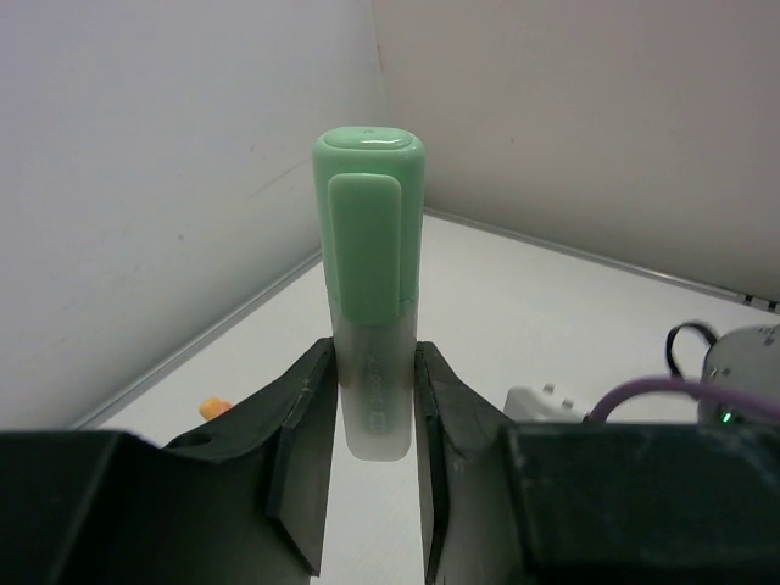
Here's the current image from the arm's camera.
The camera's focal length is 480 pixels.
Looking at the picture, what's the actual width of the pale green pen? 0.022 m
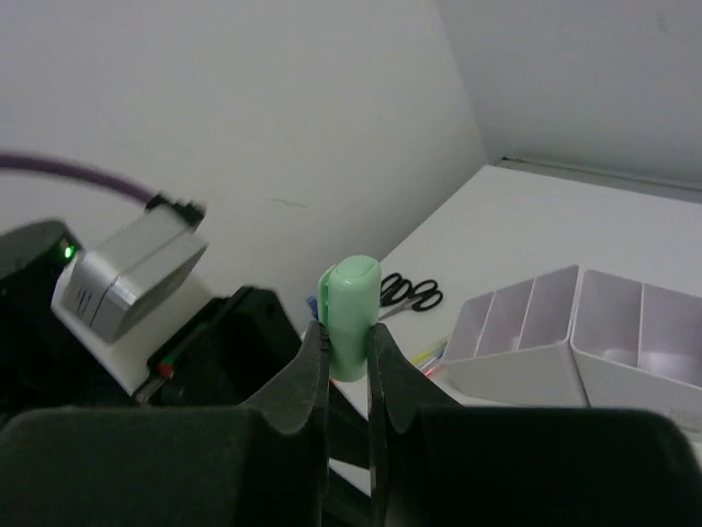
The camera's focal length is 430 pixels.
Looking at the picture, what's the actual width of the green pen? 0.020 m
